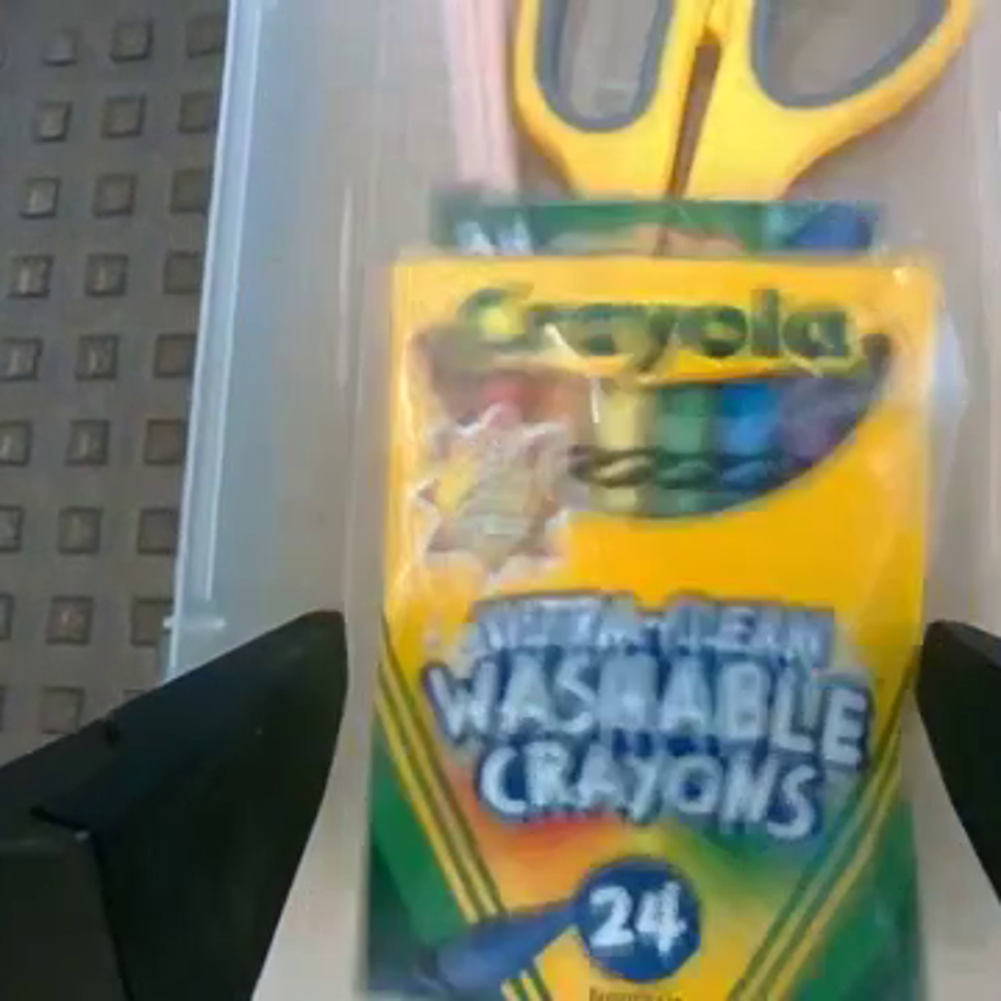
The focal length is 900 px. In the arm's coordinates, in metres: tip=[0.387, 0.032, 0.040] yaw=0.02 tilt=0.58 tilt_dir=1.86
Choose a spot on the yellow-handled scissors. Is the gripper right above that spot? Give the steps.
Yellow-handled scissors: at (771, 134)
Spot straight below the gripper: (639, 667)
Gap right in the image ≈ 0.023 m
Gap up in the image ≈ 0.091 m
Image right, in the arm's axes = (cos(yaw), sin(yaw)) = (cos(0.02), sin(0.02)) = (1.000, 0.020)
Image up, in the arm's axes = (-sin(yaw), cos(yaw)) = (-0.020, 1.000)
Move = gap right × image right + gap up × image up = 0.023 × (1.000, 0.020) + 0.091 × (-0.020, 1.000) = (0.021, 0.091) m
New position = tip + move = (0.387, 0.032) + (0.021, 0.091) = (0.408, 0.123) m
Length of the move = √(0.021² + 0.091²) = 0.093 m
Lined up (within 0.02 m)? 0.093 ≥ 0.02, so no
